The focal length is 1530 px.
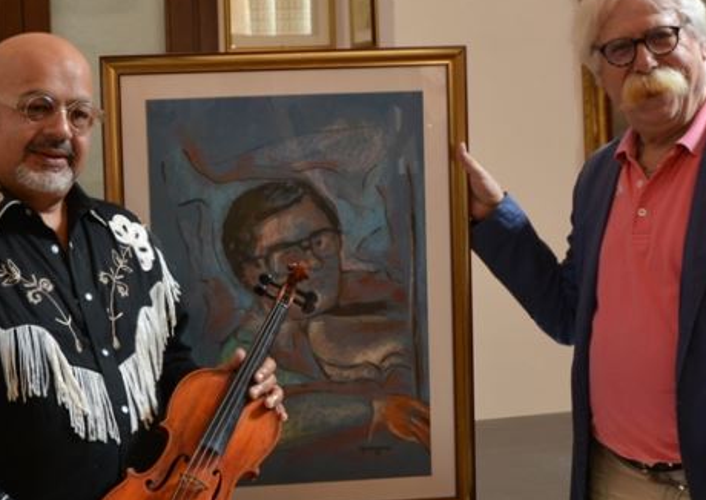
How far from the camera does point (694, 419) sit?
230cm

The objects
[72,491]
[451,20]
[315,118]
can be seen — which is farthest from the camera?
[451,20]

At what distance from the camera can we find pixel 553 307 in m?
2.73

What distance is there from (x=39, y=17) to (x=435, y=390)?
297cm

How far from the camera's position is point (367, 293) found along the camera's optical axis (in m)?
2.64

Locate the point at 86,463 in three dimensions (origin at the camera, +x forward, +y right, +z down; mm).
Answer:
(2134, -375, 301)

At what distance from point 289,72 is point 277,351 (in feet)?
1.57

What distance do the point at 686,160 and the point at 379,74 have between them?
1.78 feet

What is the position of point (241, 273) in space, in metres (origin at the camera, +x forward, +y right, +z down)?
(2.59, -0.19, 0.04)

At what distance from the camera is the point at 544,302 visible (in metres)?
2.74

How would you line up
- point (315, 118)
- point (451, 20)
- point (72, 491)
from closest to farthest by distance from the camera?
point (72, 491) < point (315, 118) < point (451, 20)

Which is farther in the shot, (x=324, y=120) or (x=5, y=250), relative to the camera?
(x=324, y=120)

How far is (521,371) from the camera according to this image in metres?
4.88

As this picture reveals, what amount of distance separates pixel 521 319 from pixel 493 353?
0.46 feet

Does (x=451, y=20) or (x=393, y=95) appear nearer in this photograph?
(x=393, y=95)

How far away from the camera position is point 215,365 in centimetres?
260

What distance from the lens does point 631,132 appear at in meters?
2.53

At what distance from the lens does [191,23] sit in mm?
5259

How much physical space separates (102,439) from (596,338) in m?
0.82

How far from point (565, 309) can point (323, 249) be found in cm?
46

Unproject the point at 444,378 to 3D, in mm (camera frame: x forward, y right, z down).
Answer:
(2667, 160, 224)

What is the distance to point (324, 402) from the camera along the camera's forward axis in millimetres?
2646

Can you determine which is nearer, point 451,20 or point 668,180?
point 668,180
